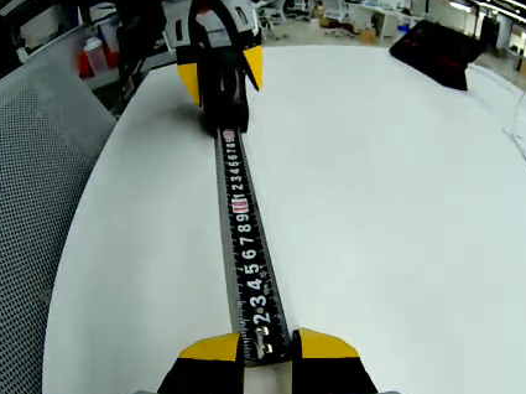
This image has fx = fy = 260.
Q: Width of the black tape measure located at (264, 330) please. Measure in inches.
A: 1.0 in
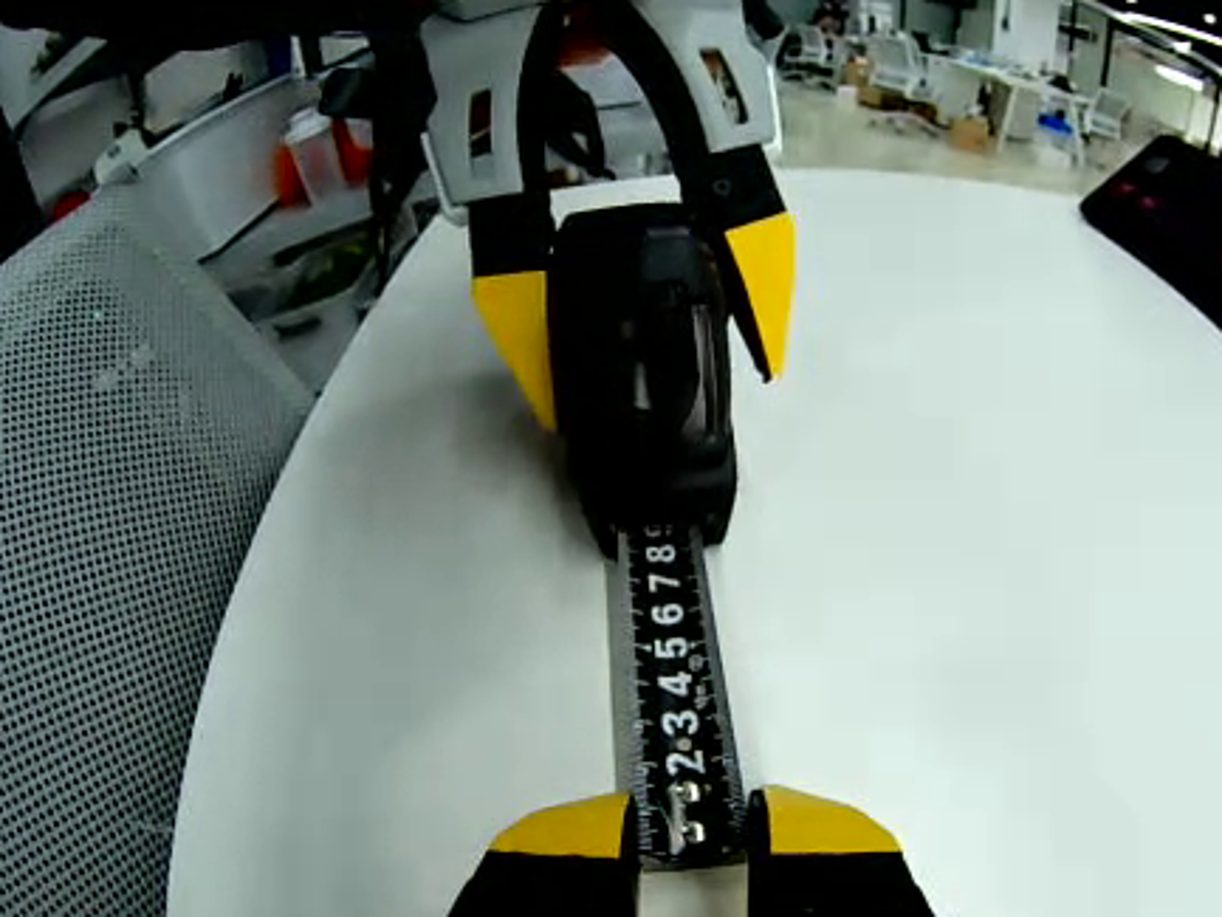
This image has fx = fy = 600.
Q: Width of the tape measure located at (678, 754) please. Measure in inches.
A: 1.0 in
